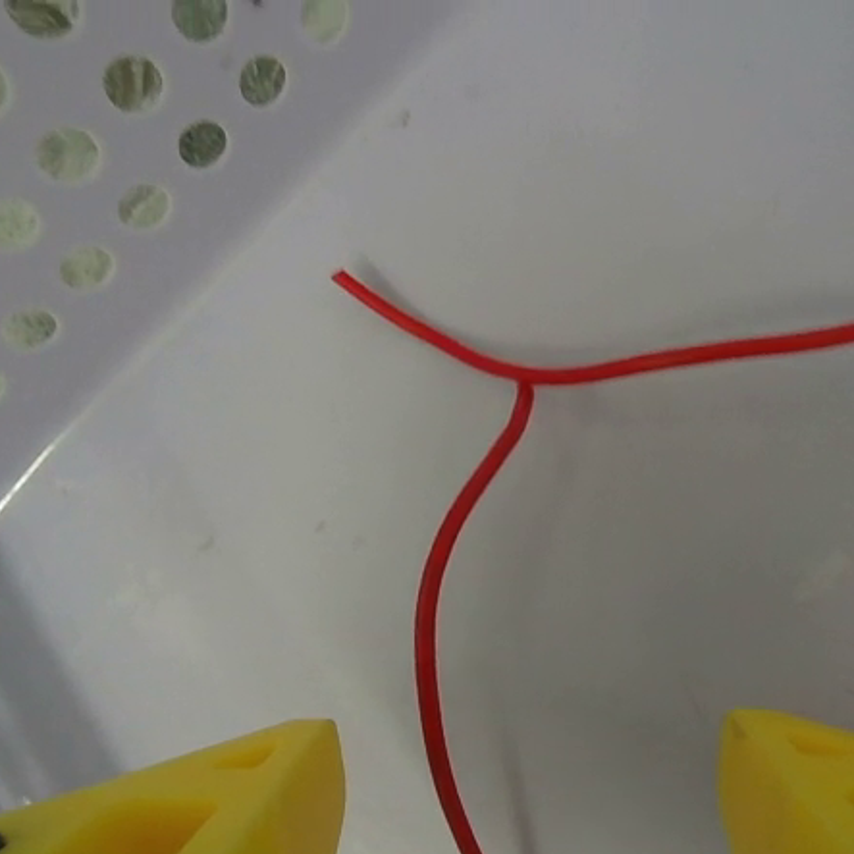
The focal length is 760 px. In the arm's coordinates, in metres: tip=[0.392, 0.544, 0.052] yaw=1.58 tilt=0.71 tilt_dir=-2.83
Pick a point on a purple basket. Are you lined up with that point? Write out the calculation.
Purple basket: at (58, 193)
Where the gripper would land, going straight down: (568, 725)
Error right in the image ≈ -0.075 m
Error up in the image ≈ 0.086 m
Image right, in the arm's axes = (cos(yaw), sin(yaw)) = (cos(1.58), sin(1.58)) = (-0.009, 1.000)
Image up, in the arm's axes = (-sin(yaw), cos(yaw)) = (-1.000, -0.009)
Move = error right × image right + error up × image up = -0.075 × (-0.009, 1.000) + 0.086 × (-1.000, -0.009) = (-0.085, -0.076) m
Target = tip + move = (0.392, 0.544) + (-0.085, -0.076) = (0.307, 0.468) m
Distance to move = √((-0.085)² + (-0.076)²) = 0.114 m
Lined up (within 0.02 m)? 0.114 ≥ 0.02, so no
